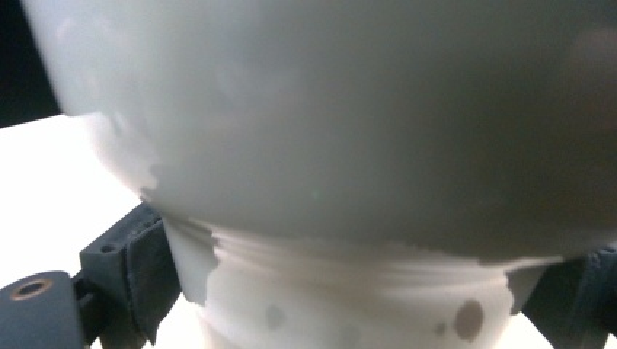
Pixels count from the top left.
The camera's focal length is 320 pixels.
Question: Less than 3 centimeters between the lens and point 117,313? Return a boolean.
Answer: false

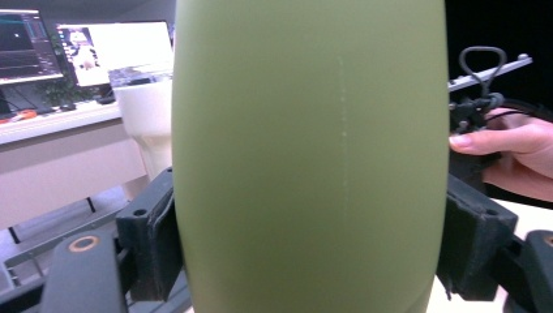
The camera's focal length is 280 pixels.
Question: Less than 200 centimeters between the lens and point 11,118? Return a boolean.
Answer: true

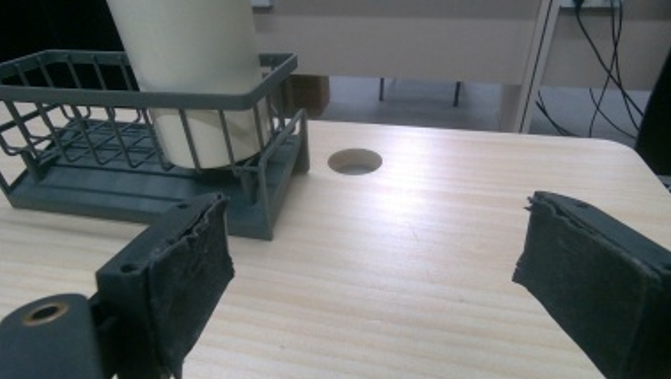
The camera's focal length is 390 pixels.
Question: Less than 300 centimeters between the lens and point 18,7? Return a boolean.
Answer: true

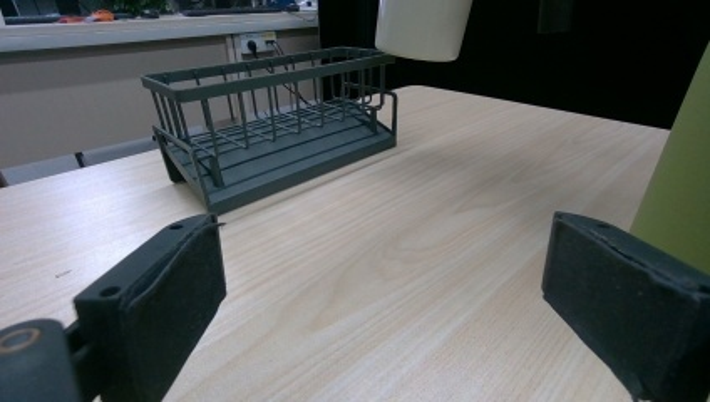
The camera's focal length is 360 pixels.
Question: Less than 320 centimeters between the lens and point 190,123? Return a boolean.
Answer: true

